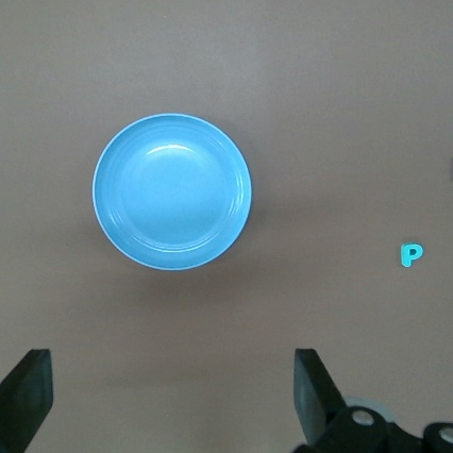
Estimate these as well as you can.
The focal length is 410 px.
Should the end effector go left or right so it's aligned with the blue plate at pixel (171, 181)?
left

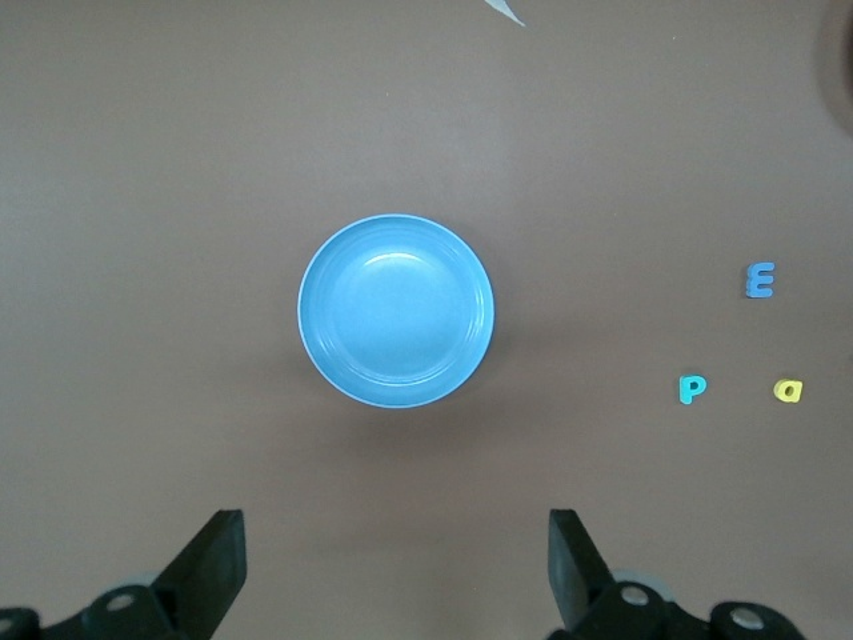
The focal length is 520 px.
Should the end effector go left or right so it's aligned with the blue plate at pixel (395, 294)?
left

